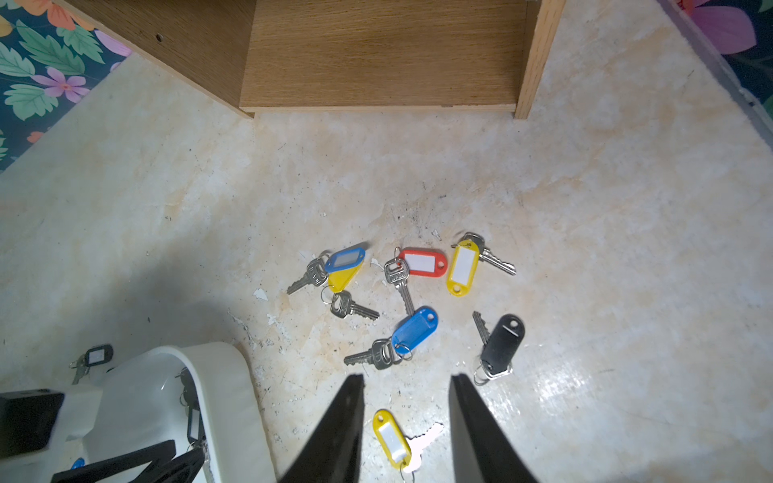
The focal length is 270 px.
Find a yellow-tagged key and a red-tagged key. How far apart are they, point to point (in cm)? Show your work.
Yellow-tagged key: at (468, 252), depth ≈ 24.5 cm
Red-tagged key: at (428, 264), depth ≈ 25.6 cm
Offset in the image plane ≈ 3.7 cm
Depth offset = 25.6 - 24.5 = 1.1 cm
Straight-line distance = √(offset in the image plane² + depth offset²) = √(3.7² + 1.1²) = 3.9 cm
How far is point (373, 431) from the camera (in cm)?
25.9
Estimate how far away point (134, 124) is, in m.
0.398
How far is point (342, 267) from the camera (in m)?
0.271
